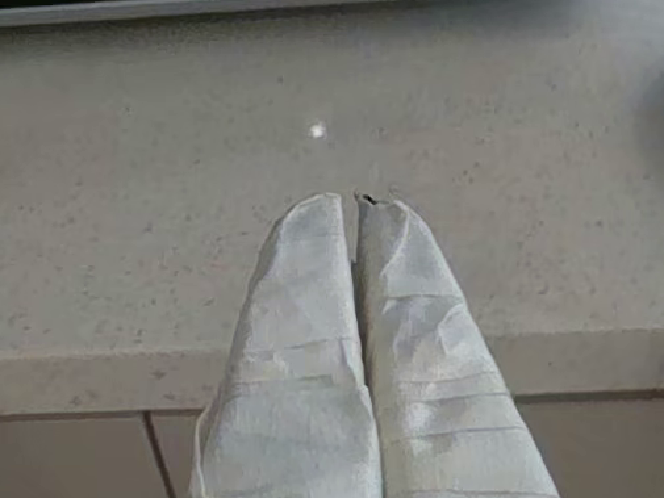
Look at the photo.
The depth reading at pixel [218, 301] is 35 cm.
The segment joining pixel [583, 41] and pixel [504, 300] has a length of 20 cm.
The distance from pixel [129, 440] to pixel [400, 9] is 29 cm.
